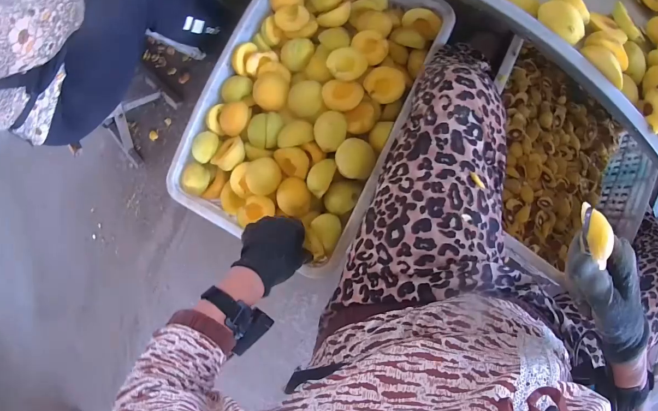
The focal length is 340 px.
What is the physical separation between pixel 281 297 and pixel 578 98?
0.867 meters

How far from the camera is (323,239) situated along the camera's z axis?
0.529 m

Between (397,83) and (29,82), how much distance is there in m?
0.691

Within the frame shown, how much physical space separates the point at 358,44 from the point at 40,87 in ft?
2.031

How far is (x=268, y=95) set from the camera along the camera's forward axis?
54.6 centimetres

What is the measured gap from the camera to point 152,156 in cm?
90.4

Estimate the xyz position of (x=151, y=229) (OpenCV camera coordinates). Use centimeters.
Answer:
(-52.3, 6.5, 89.4)

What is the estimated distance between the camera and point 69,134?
23.75 inches

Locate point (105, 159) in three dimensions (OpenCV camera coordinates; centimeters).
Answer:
(-74.5, -17.0, 93.9)

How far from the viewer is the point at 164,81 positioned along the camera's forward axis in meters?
0.888

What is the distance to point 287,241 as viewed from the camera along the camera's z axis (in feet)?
1.443

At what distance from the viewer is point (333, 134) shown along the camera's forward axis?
0.512 metres

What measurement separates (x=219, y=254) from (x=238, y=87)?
44.1 centimetres

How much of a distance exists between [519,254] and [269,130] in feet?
1.477

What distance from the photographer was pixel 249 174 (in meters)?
0.543

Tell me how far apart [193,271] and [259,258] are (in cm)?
50.0

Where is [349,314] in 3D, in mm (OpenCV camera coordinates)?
(25, 126, 375)

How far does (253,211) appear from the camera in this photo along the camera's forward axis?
56.8 cm
